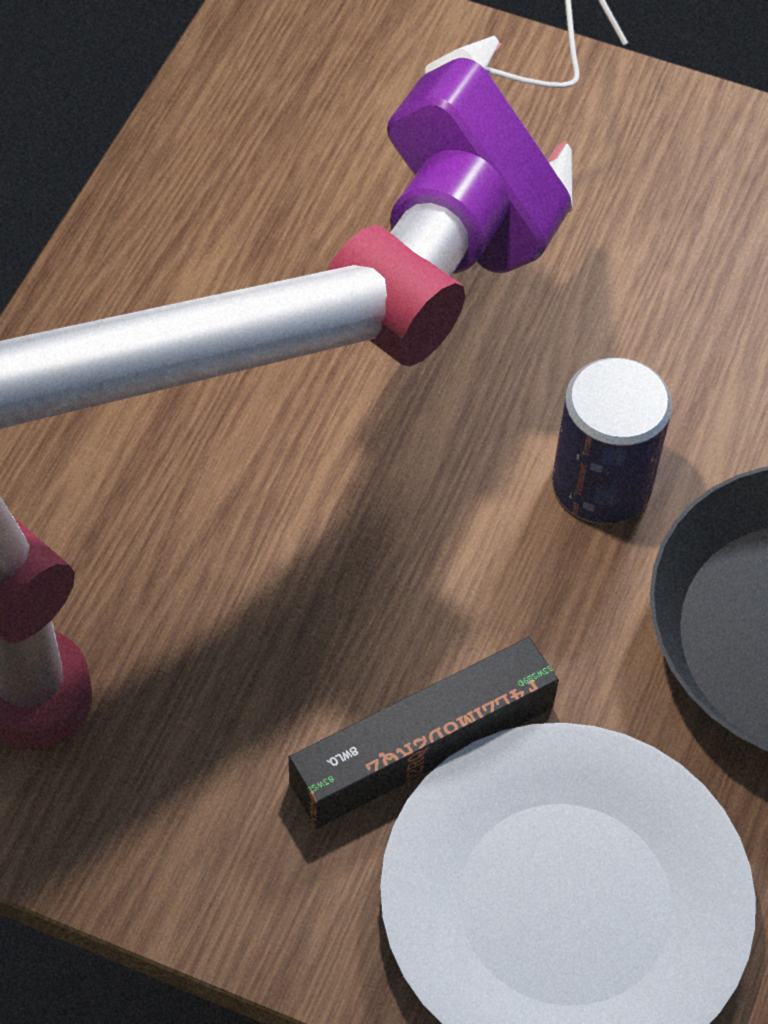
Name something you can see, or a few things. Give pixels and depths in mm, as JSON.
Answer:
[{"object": "box", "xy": [421, 731], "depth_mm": 1373}, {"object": "plate", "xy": [567, 884], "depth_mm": 1359}]

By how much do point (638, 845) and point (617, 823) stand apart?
20 millimetres

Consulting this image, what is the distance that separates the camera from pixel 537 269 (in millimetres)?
1640

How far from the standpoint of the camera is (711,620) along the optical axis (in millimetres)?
1468

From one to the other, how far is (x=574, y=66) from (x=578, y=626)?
403 millimetres

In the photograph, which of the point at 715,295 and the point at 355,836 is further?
the point at 715,295

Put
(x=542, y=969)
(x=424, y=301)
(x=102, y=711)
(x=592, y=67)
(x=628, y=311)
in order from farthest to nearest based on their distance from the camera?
(x=592, y=67) > (x=628, y=311) > (x=102, y=711) > (x=542, y=969) > (x=424, y=301)

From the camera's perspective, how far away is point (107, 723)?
141.8 centimetres

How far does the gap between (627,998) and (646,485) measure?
1.212 feet

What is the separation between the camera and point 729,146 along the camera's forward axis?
1.72m

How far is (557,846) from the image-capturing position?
4.505ft

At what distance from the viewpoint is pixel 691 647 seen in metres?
1.46

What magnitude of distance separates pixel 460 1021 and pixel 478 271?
61.3cm

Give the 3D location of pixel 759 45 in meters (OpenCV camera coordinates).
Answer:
(0.512, -0.636, 2.835)

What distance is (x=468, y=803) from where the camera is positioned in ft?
4.53

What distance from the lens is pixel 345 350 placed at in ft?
5.22

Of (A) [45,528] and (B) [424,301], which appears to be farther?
(A) [45,528]

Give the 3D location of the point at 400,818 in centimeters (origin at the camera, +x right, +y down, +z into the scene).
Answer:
(1.1, 20.1, 136.1)
